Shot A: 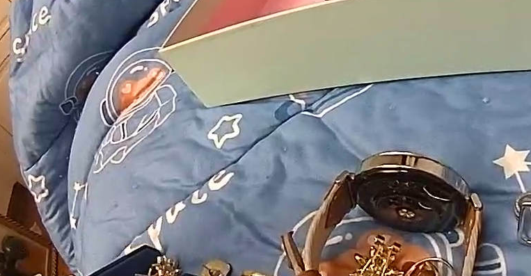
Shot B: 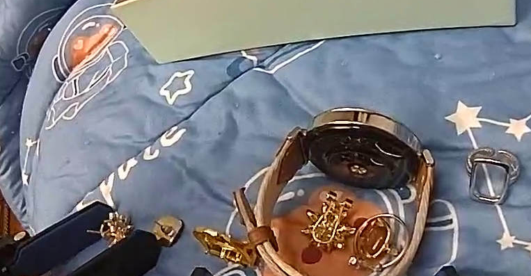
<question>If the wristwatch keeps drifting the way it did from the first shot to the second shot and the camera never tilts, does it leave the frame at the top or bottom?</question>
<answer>Top.</answer>
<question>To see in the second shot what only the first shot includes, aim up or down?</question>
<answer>Up.</answer>
